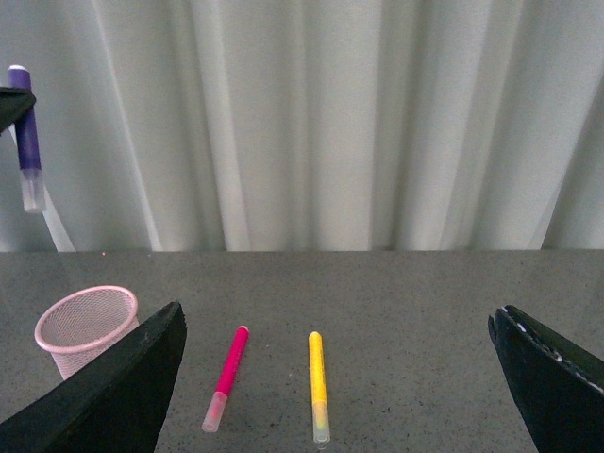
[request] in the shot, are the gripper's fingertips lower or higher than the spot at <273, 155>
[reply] lower
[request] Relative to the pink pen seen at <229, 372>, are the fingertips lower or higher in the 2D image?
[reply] higher
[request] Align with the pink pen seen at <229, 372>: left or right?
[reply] left
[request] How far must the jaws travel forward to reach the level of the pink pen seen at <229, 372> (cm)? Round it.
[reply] about 20 centimeters
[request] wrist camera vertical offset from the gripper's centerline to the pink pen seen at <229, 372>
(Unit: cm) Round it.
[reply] 27 centimeters down
